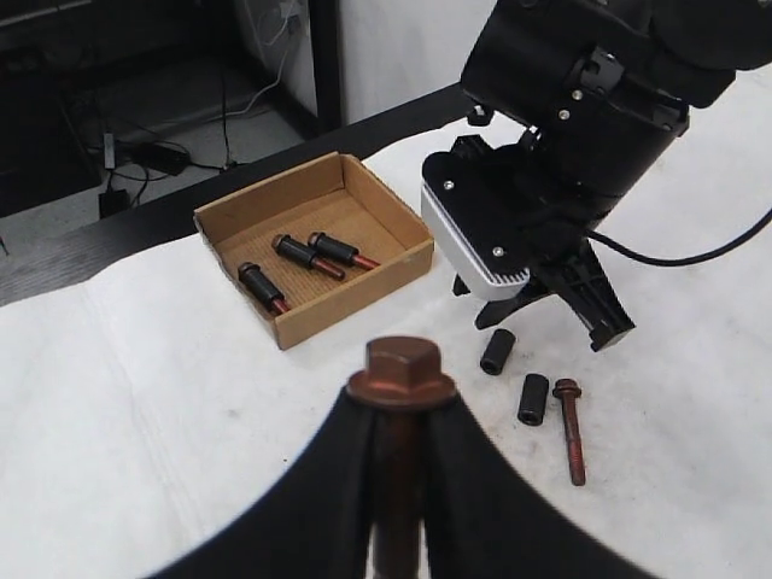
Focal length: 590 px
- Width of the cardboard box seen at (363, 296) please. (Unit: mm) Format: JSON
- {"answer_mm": 163}
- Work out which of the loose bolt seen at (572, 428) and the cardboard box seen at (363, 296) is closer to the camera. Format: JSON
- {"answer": "loose bolt"}
